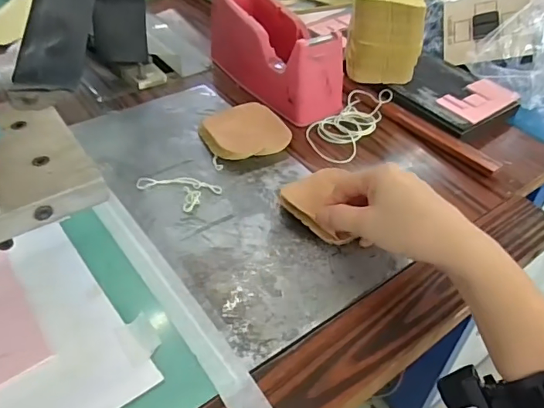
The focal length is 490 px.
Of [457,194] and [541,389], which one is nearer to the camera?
[541,389]

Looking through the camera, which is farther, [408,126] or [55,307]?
[408,126]

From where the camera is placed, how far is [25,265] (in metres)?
0.395

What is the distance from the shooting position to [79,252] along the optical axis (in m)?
0.407

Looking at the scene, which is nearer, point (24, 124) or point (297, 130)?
point (24, 124)

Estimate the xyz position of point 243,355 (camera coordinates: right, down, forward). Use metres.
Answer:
(-0.020, 0.107, 0.343)

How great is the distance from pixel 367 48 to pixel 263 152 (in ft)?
0.601

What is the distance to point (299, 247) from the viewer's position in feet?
1.375

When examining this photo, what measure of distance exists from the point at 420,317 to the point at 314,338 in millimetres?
87

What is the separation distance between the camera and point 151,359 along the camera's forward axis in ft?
1.112

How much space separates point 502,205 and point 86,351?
1.264 feet

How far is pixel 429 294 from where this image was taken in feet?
1.270

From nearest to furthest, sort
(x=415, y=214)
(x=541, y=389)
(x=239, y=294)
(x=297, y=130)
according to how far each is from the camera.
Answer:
(x=541, y=389) < (x=415, y=214) < (x=239, y=294) < (x=297, y=130)

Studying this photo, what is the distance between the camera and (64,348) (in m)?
0.341

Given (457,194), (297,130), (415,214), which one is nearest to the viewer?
(415,214)

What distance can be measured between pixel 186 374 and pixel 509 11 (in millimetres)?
591

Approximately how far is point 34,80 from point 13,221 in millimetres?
151

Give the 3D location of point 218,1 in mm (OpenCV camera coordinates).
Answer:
(-65, -250, 608)

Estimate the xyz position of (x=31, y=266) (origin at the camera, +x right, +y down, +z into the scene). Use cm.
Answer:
(-18.9, 5.0, 39.4)

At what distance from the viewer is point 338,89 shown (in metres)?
0.552

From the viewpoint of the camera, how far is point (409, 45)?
1.803 feet

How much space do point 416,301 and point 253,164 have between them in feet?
0.706

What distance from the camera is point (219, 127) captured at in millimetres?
512
